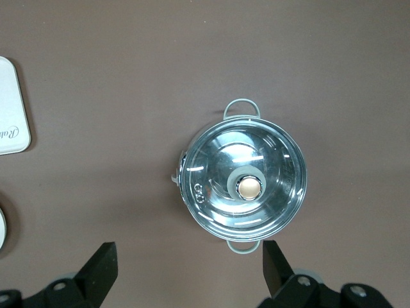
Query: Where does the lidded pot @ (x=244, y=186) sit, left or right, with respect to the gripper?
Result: Right.
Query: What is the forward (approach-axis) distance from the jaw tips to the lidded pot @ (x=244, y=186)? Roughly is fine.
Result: 0.25 m.
